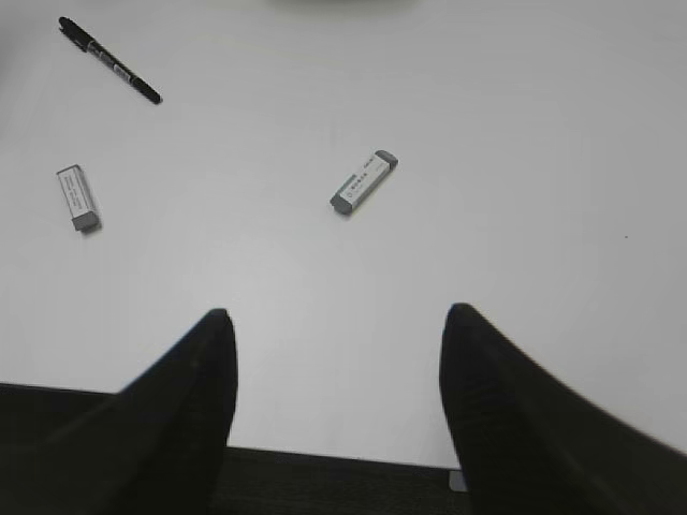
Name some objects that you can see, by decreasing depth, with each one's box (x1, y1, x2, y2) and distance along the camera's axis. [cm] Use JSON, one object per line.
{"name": "black marker pen", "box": [59, 17, 162, 104], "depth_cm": 46.9}
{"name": "gray eraser", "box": [57, 165, 100, 232], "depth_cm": 38.9}
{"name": "gray eraser", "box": [331, 150, 398, 215], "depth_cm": 38.7}

